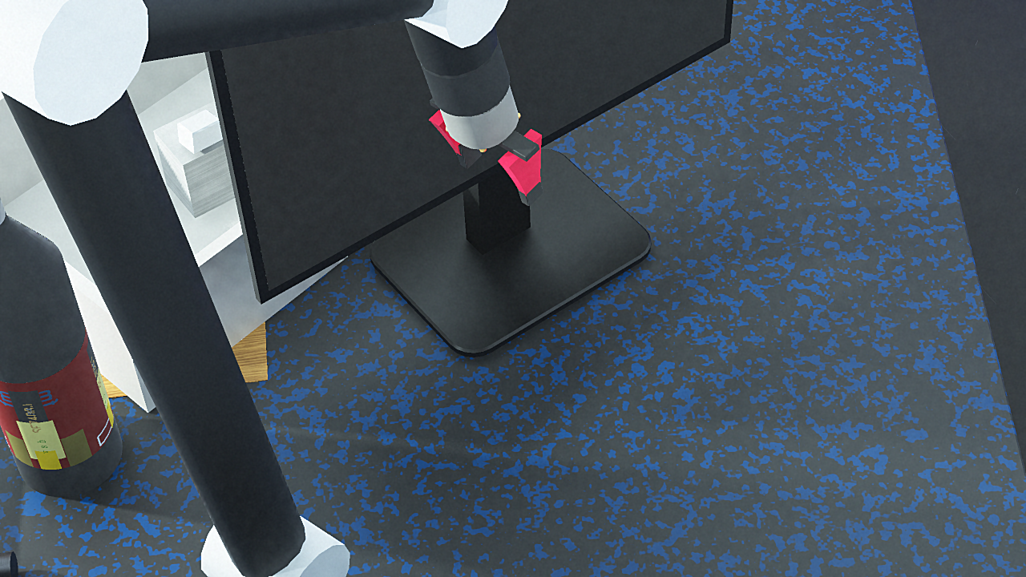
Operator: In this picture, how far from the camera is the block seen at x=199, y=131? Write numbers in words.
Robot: one hundred sixty-seven centimetres
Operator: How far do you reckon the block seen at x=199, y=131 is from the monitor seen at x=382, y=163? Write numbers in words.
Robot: twenty-five centimetres
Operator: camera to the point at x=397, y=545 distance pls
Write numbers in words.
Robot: one hundred fifty centimetres
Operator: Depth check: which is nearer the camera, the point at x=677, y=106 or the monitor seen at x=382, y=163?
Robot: the monitor seen at x=382, y=163
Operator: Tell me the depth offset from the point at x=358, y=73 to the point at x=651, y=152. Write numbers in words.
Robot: thirty-six centimetres
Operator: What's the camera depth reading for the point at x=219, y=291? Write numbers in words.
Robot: one hundred fifty-eight centimetres
